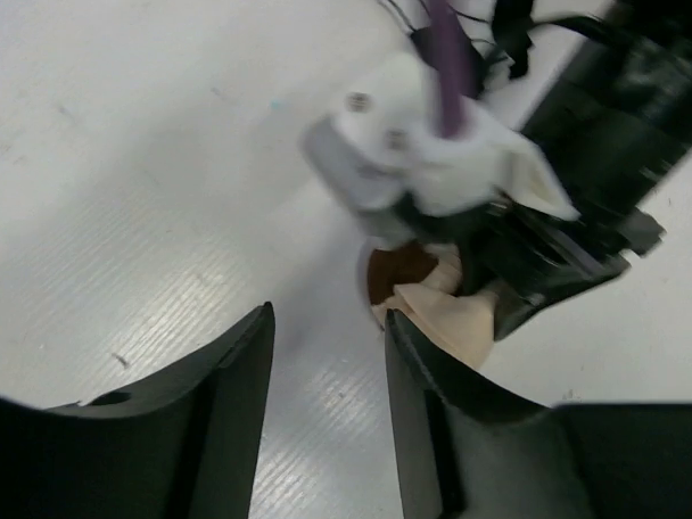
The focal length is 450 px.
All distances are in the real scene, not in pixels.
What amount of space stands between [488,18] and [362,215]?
0.255 m

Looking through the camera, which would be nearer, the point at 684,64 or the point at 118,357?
the point at 684,64

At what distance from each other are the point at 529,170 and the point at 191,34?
23.2 centimetres

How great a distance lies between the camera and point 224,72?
27.3cm

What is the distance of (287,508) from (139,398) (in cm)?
22.1

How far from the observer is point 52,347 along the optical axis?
24.1 centimetres

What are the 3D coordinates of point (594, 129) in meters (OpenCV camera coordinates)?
(0.087, -0.045, 0.154)

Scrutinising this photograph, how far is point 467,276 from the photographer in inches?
9.31

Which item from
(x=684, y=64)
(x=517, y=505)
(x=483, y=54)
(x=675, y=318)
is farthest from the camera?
(x=675, y=318)

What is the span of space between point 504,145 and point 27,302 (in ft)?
0.835

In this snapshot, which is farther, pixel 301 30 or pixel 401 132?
pixel 301 30

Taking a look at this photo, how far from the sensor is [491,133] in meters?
0.109

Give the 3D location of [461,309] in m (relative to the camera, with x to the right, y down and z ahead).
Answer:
(0.064, 0.027, 0.245)

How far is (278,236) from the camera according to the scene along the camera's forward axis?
270mm

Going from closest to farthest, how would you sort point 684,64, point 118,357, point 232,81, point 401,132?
point 401,132, point 684,64, point 118,357, point 232,81

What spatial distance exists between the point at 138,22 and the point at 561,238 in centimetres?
26.6

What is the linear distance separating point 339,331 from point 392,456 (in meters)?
0.084

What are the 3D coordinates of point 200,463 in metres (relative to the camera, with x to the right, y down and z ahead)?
(-0.025, 0.036, 0.077)

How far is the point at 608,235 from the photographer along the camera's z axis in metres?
0.151

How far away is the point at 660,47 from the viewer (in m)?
0.140

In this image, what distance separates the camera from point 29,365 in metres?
0.238

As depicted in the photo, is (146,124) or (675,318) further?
(675,318)

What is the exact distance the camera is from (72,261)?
247 mm
